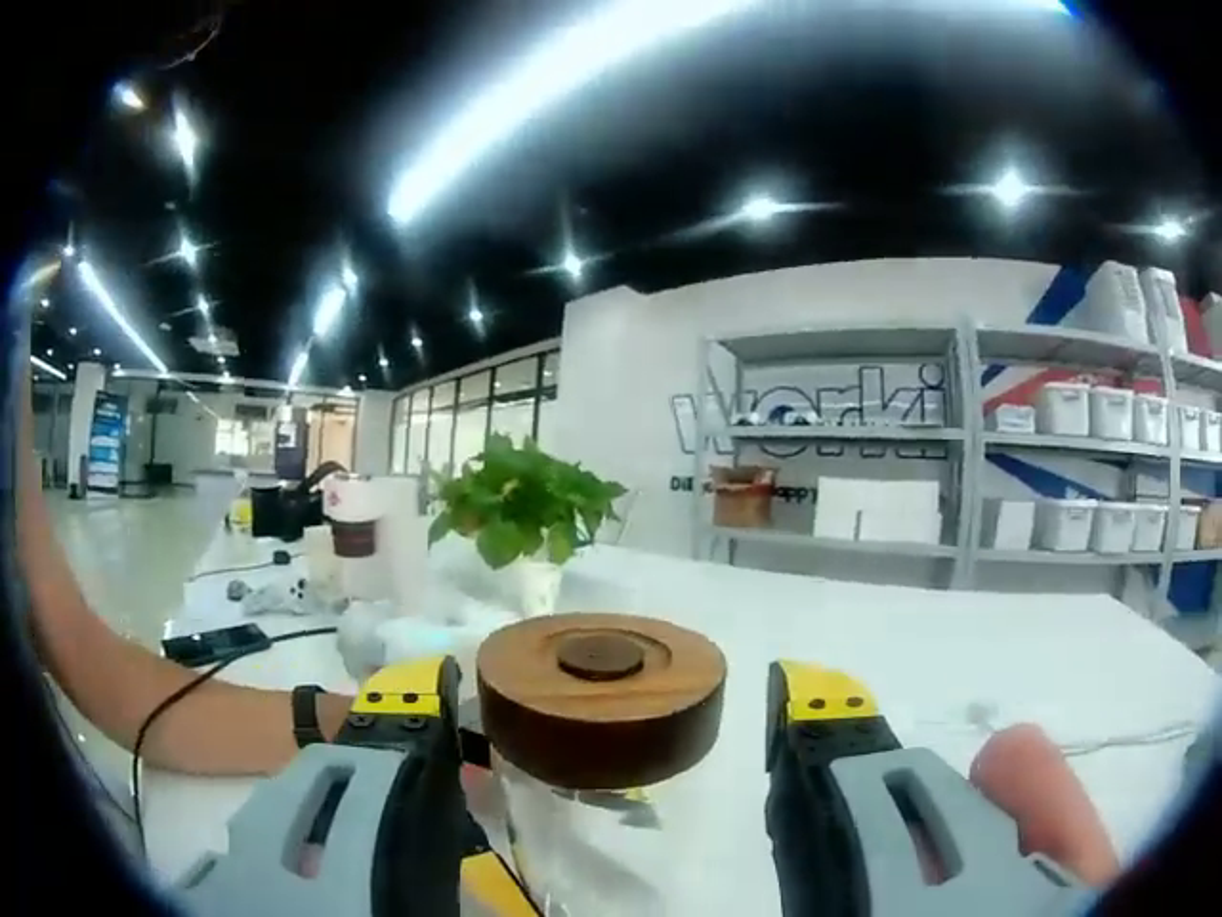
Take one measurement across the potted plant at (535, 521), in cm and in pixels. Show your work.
Physical size ≈ 26.1 cm
Edge pixels: (463, 471), (575, 550)
Size in the image = sqrt((575 - 463)^2 + (550 - 471)^2) = 137 px
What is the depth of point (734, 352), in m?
2.467
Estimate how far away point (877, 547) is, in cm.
163.5
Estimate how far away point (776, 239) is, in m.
2.500
